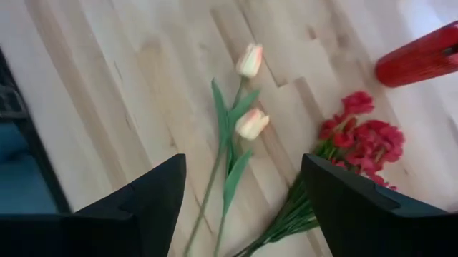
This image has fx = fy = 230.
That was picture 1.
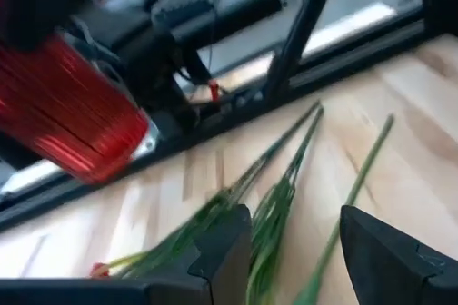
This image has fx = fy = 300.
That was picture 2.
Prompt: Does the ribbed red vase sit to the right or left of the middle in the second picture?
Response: left

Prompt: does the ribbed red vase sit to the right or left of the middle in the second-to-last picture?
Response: right

